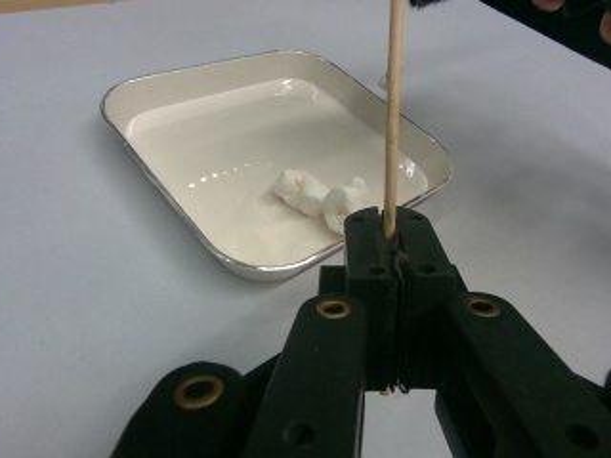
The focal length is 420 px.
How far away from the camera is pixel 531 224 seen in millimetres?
234

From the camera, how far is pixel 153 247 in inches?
7.40

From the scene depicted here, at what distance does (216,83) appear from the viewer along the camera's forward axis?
265 millimetres

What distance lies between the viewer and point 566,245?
0.743 ft

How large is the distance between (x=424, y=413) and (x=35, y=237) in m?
0.174

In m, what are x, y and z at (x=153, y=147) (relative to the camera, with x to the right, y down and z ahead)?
(-0.080, -0.043, 0.228)

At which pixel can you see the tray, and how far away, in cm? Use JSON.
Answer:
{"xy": [220, 203], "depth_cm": 20.9}

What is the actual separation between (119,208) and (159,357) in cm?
7.8

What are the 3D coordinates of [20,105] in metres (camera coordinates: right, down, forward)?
(-0.153, -0.066, 0.237)

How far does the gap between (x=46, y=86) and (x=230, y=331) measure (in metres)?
0.191

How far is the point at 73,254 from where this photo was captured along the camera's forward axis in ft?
0.592

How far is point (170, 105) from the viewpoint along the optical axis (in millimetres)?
252

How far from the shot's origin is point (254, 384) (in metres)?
0.063

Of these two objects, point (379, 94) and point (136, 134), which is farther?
point (379, 94)

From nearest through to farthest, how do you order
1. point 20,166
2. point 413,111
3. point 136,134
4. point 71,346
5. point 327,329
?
point 327,329 → point 71,346 → point 20,166 → point 136,134 → point 413,111

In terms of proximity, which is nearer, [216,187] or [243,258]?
[243,258]

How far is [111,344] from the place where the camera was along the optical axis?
6.21 inches

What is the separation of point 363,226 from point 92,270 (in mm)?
127
